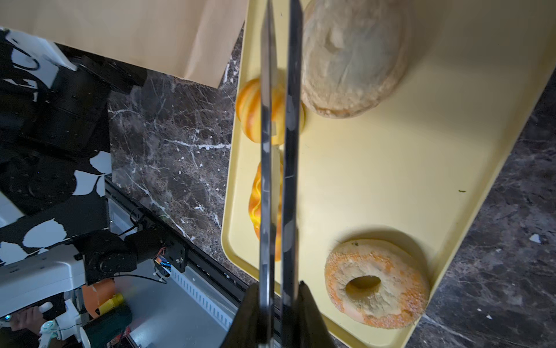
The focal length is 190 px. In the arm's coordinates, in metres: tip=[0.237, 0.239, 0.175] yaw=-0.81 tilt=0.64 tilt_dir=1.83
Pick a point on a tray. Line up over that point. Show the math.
Tray: at (400, 168)
Where the gripper would land: (351, 206)
Gap right in the picture ≈ 0.043 m
Gap up in the picture ≈ 0.043 m
Picture right, in the arm's axes = (cos(yaw), sin(yaw)) = (cos(-0.81), sin(-0.81)) = (0.689, -0.724)
Picture up, in the arm's axes = (-sin(yaw), cos(yaw)) = (0.724, 0.689)
Move = gap right × picture right + gap up × picture up = 0.043 × (0.689, -0.724) + 0.043 × (0.724, 0.689) = (0.061, -0.002) m
New position = tip + move = (0.237, 0.239) + (0.061, -0.002) = (0.298, 0.237) m
Length of the move = √(0.061² + (-0.002)²) = 0.061 m
Lined up to begin with (within 0.02 m)? 0.061 ≥ 0.02, so no
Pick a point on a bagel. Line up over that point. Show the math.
Bagel: at (377, 284)
Where the gripper would land: (351, 206)
Gap right in the picture ≈ 0.034 m
Gap up in the picture ≈ -0.068 m
Picture right, in the arm's axes = (cos(yaw), sin(yaw)) = (cos(-0.81), sin(-0.81)) = (0.689, -0.724)
Picture up, in the arm's axes = (-sin(yaw), cos(yaw)) = (0.724, 0.689)
Move = gap right × picture right + gap up × picture up = 0.034 × (0.689, -0.724) + (-0.068) × (0.724, 0.689) = (-0.026, -0.071) m
New position = tip + move = (0.237, 0.239) + (-0.026, -0.071) = (0.211, 0.168) m
Length of the move = √((-0.026)² + (-0.071)²) = 0.076 m
Lined up to begin with (within 0.02 m)? 0.076 ≥ 0.02, so no
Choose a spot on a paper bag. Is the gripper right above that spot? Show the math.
Paper bag: at (176, 38)
Where the gripper would land: (351, 206)
Gap right in the picture ≈ -0.186 m
Gap up in the picture ≈ 0.176 m
Picture right, in the arm's axes = (cos(yaw), sin(yaw)) = (cos(-0.81), sin(-0.81)) = (0.689, -0.724)
Picture up, in the arm's axes = (-sin(yaw), cos(yaw)) = (0.724, 0.689)
Move = gap right × picture right + gap up × picture up = -0.186 × (0.689, -0.724) + 0.176 × (0.724, 0.689) = (-0.001, 0.256) m
New position = tip + move = (0.237, 0.239) + (-0.001, 0.256) = (0.236, 0.495) m
Length of the move = √((-0.001)² + 0.256²) = 0.256 m
Lined up (within 0.02 m)? 0.256 ≥ 0.02, so no
